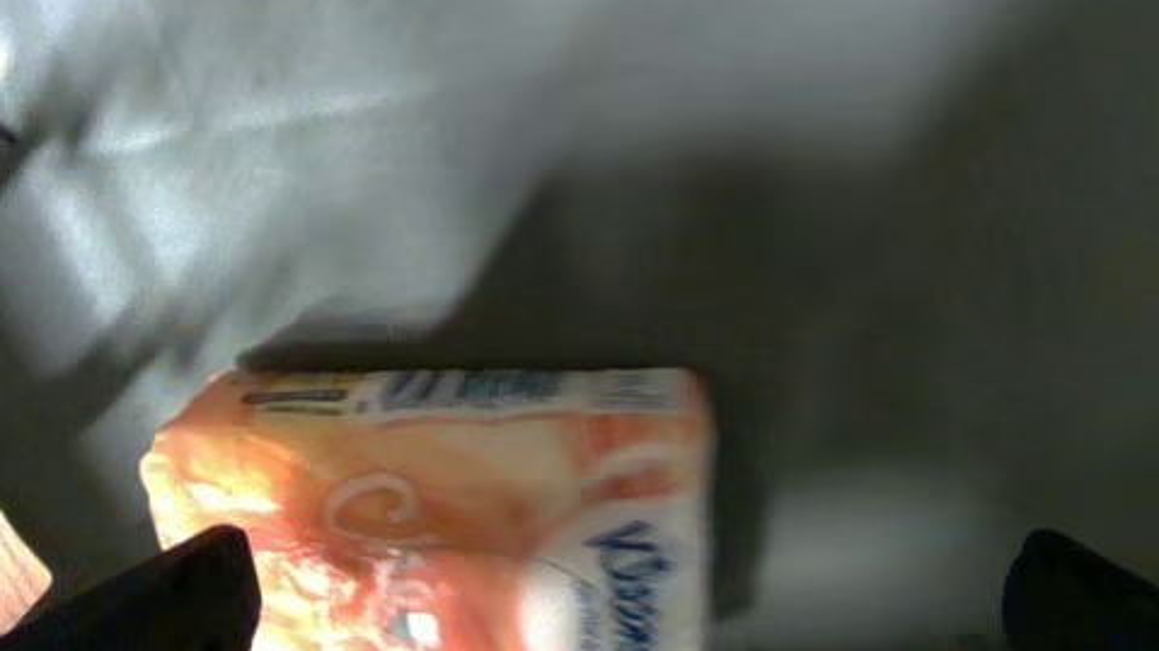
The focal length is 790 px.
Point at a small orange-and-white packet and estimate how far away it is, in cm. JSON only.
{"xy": [465, 504], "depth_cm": 10.1}
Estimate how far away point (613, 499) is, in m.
0.100
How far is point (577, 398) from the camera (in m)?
0.107
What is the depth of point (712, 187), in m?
0.107
